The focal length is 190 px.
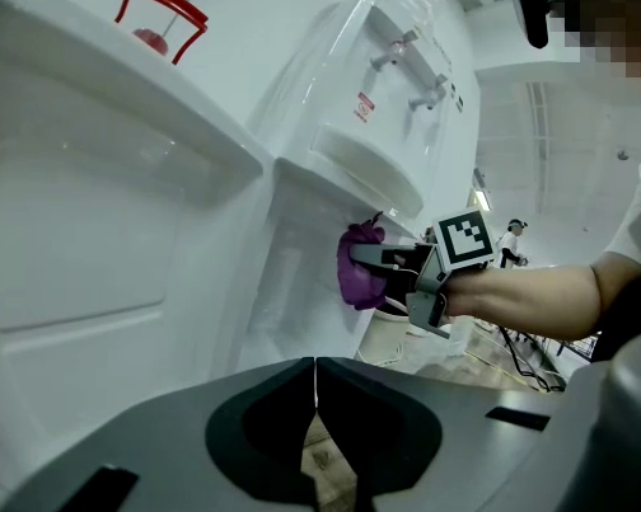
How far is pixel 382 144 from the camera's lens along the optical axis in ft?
0.918

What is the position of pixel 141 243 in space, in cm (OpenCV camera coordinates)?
(-13.5, -1.2, 11.2)

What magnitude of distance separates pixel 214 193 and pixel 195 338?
0.152m

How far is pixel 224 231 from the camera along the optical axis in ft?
0.564

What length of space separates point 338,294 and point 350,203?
219 millimetres

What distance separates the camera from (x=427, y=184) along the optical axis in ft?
1.147

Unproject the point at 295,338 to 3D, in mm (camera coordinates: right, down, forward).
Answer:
(-62, 209, 455)

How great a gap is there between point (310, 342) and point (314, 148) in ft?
1.356

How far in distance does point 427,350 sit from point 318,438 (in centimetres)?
54.2

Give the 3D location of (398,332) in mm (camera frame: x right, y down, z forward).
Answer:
(207, 199, 464)

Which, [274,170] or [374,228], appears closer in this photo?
[274,170]

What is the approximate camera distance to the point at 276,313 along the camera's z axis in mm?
450

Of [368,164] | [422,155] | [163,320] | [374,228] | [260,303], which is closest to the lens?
[163,320]

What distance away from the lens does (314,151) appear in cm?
19.2

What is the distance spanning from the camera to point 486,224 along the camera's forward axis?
18.3 cm

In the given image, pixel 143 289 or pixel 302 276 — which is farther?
pixel 302 276

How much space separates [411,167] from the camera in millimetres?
324

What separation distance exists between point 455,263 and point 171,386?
35.5 centimetres

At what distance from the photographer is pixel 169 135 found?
0.100m

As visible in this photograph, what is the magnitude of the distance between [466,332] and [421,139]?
3.273ft

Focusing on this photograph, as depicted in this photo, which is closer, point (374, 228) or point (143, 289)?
point (143, 289)

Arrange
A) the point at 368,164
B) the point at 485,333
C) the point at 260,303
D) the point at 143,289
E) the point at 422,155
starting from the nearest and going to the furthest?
the point at 143,289 → the point at 368,164 → the point at 422,155 → the point at 260,303 → the point at 485,333

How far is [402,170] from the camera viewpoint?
0.220 m
